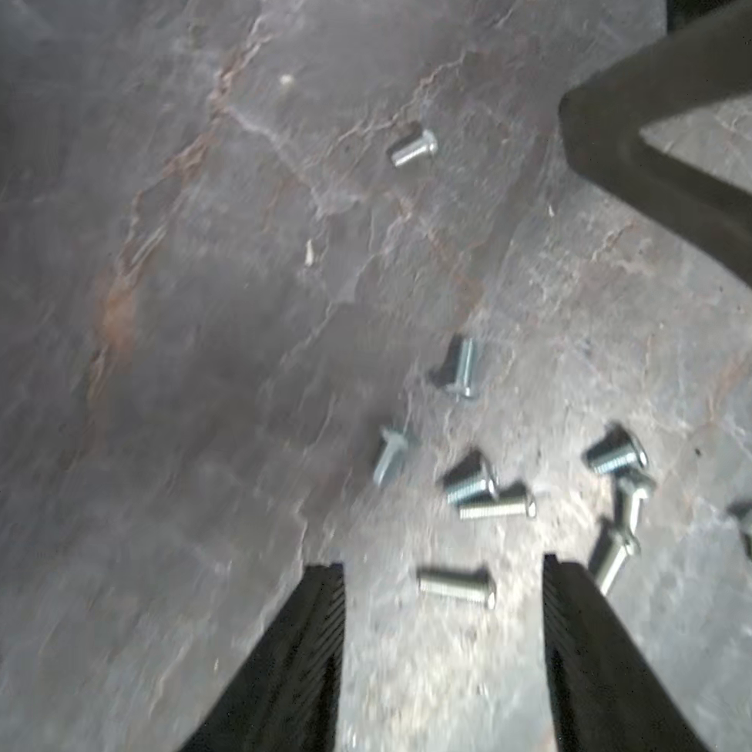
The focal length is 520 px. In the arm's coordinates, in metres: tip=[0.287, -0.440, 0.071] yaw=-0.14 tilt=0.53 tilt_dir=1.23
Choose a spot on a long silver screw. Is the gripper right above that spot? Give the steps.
Long silver screw: pixel (420, 147)
Going straight down, the gripper lands at: (412, 503)
Offset right in the image ≈ 0.002 m
Offset up in the image ≈ 0.095 m
Image right, in the arm's axes = (cos(yaw), sin(yaw)) = (cos(-0.14), sin(-0.14)) = (0.990, -0.140)
Image up, in the arm's axes = (-sin(yaw), cos(yaw)) = (0.140, 0.990)
Move = offset right · image right + offset up · image up = 0.002 · (0.990, -0.140) + 0.095 · (0.140, 0.990) = (0.015, 0.094) m
New position = tip + move = (0.287, -0.440) + (0.015, 0.094) = (0.302, -0.346) m
Length of the move = √(0.015² + 0.094²) = 0.095 m
Lined up (within 0.02 m)? 0.095 ≥ 0.02, so no
